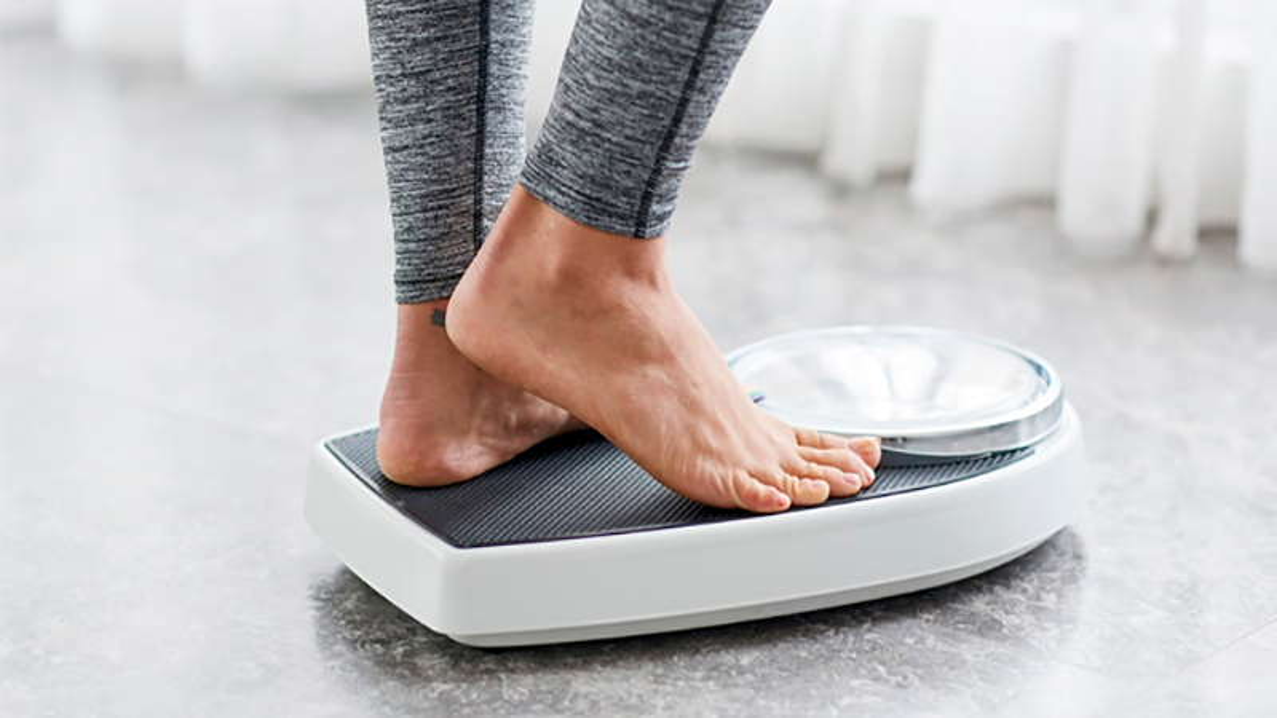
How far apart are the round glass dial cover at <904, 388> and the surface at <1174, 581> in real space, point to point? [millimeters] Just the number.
185

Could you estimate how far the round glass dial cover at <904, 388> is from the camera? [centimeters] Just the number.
131.1

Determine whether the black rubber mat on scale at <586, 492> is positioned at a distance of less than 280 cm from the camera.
yep

